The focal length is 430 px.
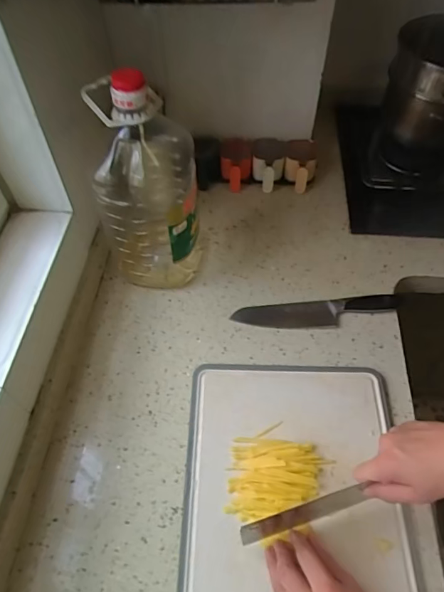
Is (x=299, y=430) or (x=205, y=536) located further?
(x=299, y=430)

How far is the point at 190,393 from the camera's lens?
65.5cm

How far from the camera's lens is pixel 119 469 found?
593 millimetres

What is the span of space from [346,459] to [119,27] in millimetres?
804

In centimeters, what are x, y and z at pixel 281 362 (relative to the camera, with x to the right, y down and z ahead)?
(9.5, 10.6, 68.8)

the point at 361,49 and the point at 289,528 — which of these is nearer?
the point at 289,528

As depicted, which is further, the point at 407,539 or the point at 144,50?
the point at 144,50

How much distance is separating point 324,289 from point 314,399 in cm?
21.2

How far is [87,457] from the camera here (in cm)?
60.1

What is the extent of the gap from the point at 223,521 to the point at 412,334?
0.721 m

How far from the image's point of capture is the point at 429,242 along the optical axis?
81.6 cm

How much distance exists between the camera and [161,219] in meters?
0.633

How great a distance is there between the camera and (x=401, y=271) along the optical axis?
791 millimetres

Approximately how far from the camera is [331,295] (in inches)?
29.61

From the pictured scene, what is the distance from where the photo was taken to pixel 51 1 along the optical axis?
0.709m

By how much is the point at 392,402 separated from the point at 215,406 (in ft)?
0.865

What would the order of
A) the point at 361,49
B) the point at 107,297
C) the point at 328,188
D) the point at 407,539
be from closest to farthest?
the point at 407,539, the point at 107,297, the point at 328,188, the point at 361,49

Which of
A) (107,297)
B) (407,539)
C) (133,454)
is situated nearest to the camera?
(407,539)

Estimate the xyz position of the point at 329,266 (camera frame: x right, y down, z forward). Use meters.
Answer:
(0.200, -0.055, 0.801)

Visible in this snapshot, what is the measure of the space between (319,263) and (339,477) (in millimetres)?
379

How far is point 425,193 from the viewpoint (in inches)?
35.06

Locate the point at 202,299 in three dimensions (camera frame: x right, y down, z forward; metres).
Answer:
(-0.034, 0.007, 0.756)

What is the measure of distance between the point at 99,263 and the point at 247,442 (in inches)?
16.24
